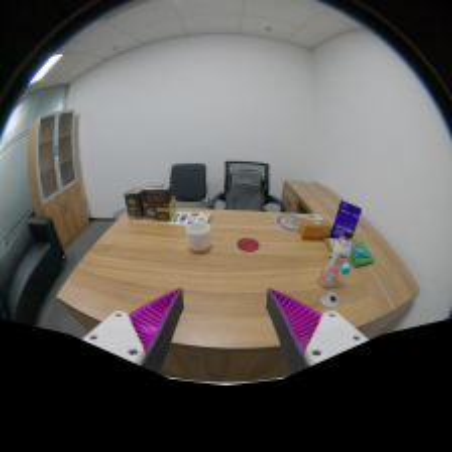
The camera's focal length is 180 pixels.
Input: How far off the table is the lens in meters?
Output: 0.423 m.
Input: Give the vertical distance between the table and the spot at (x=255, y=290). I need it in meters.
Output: 0.000 m.
